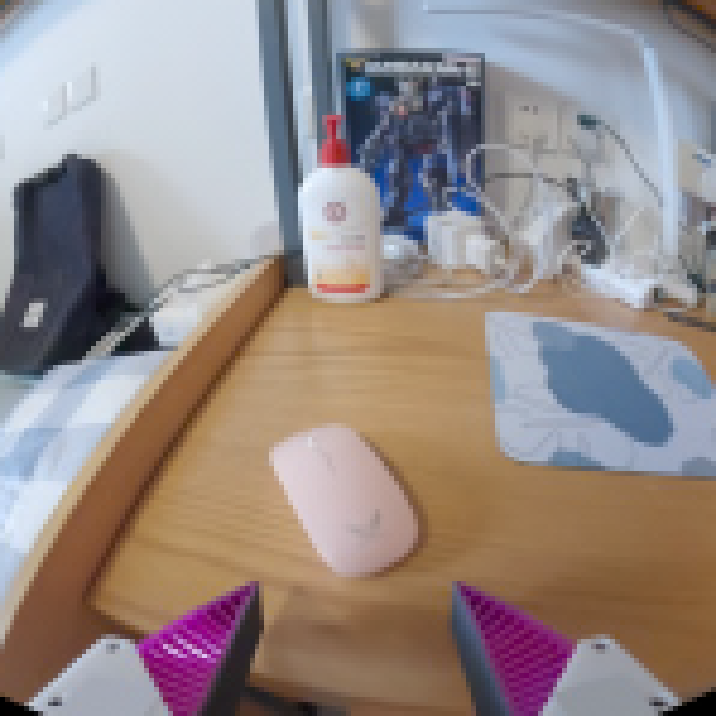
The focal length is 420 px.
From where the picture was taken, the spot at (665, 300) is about 19 inches away.
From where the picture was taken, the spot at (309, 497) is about 9 inches away.
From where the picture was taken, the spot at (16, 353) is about 27 inches away.
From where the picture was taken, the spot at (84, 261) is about 27 inches away.
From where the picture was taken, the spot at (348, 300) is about 18 inches away.
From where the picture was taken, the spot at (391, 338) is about 16 inches away.
